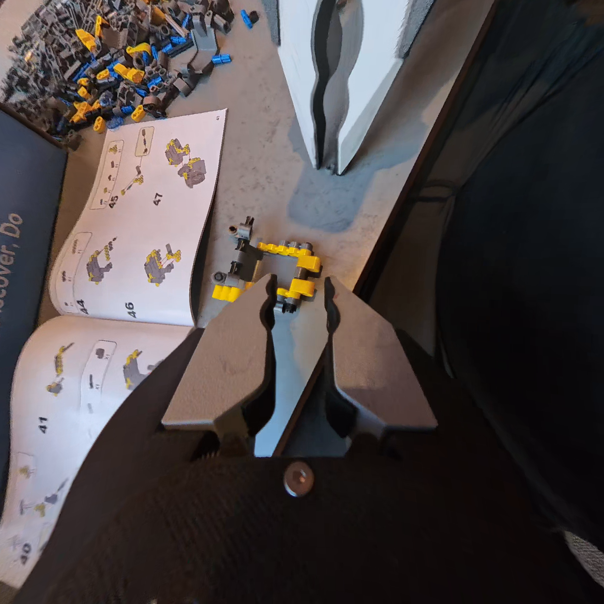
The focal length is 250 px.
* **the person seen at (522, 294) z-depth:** 134 mm
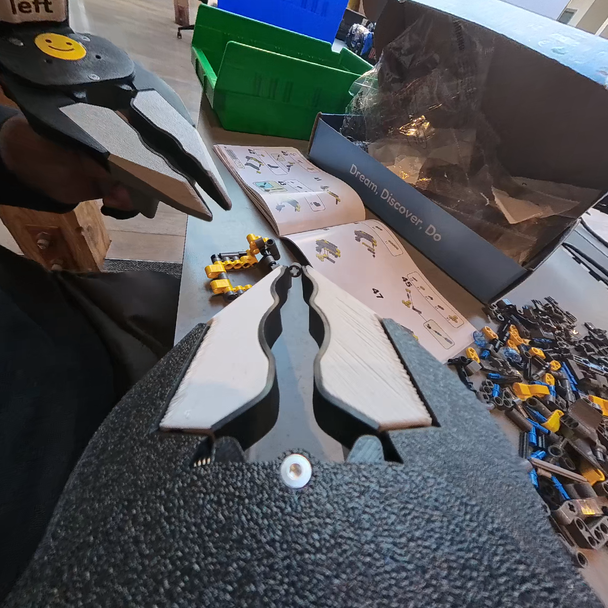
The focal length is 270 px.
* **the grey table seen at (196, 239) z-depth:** 245 mm
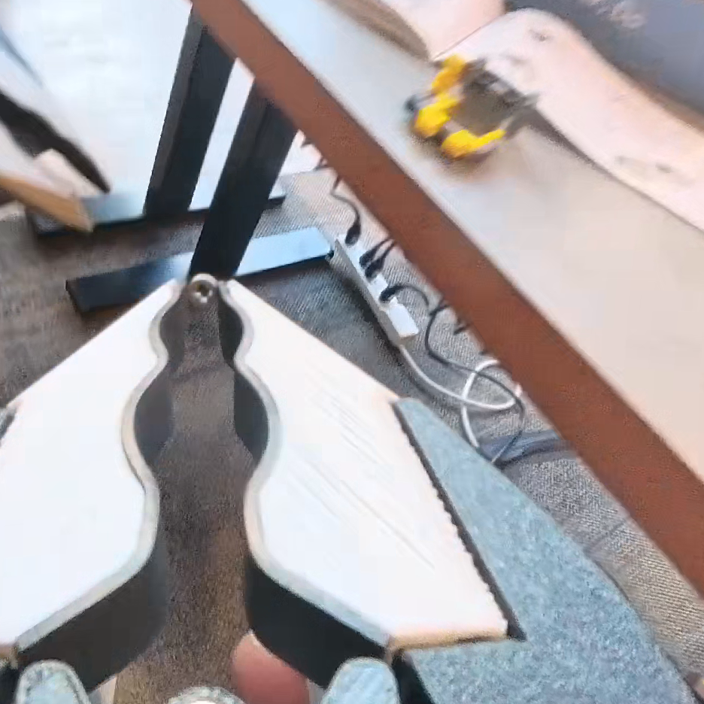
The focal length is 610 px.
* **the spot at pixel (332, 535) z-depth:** 77 mm
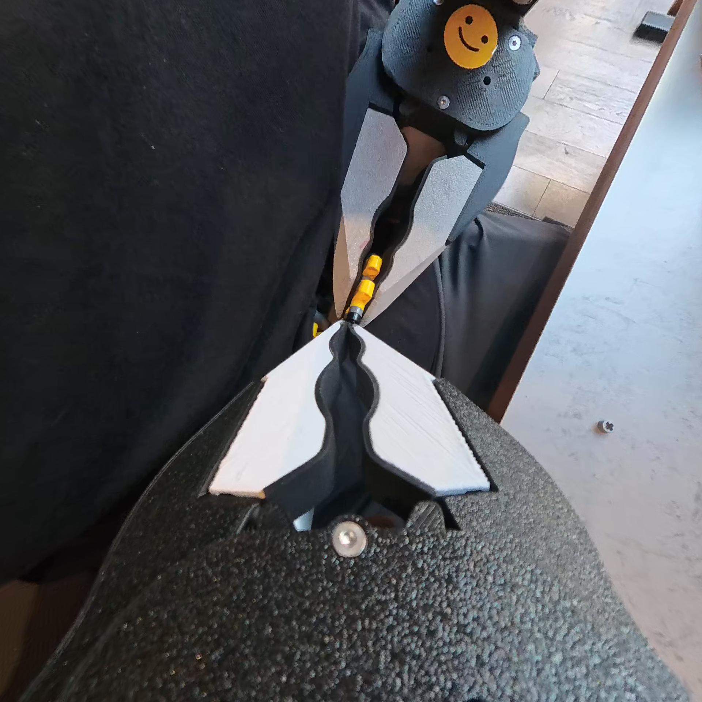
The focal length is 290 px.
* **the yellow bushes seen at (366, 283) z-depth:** 154 mm
